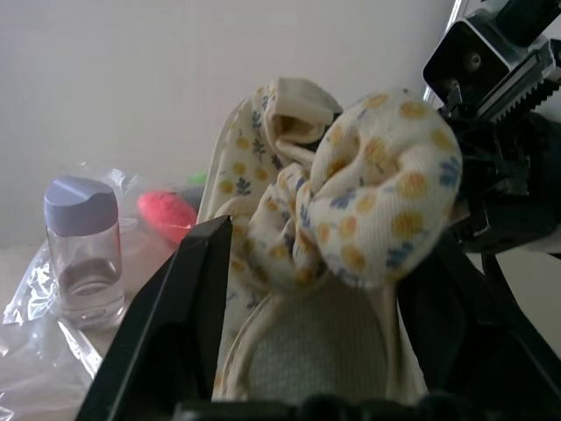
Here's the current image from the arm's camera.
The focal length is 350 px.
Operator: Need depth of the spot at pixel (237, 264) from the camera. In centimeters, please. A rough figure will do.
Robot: Approximately 10 centimeters.
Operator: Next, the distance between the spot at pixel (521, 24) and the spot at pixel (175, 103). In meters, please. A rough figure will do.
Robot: Straight line: 0.53 meters.
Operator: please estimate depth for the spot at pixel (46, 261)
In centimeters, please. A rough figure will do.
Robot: That's 32 centimeters.
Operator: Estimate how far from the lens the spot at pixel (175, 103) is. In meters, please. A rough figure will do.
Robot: Around 0.58 meters.
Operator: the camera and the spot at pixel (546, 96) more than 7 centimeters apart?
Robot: yes
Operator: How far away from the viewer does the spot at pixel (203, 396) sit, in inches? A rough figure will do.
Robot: 3 inches.
